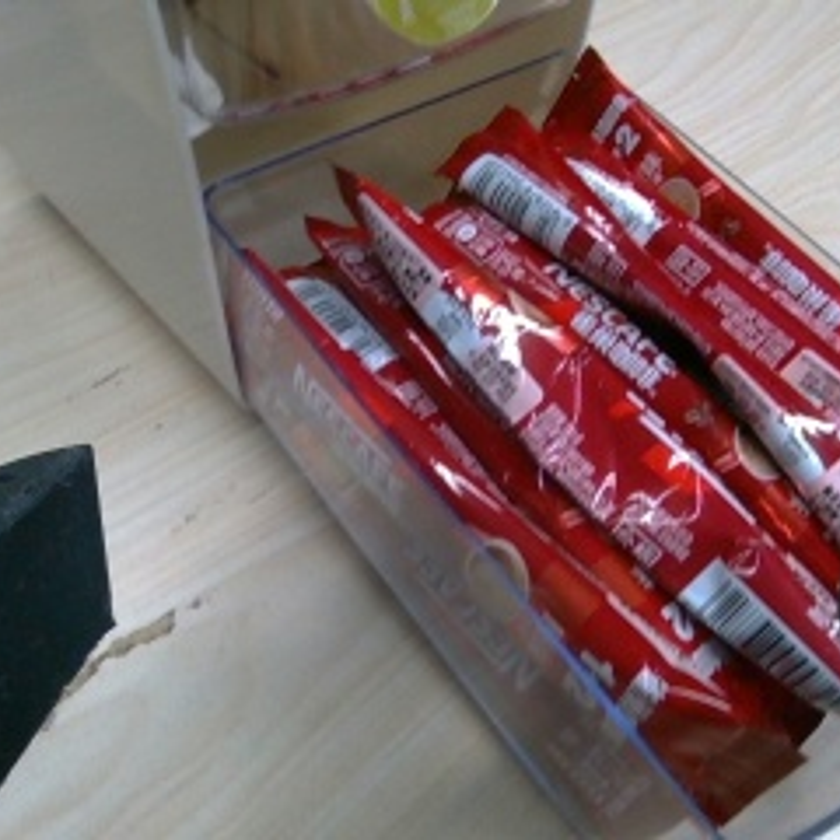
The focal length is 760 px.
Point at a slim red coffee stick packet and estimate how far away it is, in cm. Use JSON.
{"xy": [708, 726], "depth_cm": 11.7}
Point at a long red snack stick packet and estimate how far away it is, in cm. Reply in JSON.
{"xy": [568, 404], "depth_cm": 14.8}
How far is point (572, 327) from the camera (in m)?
0.172
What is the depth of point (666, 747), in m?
0.122
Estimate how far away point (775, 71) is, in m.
0.368
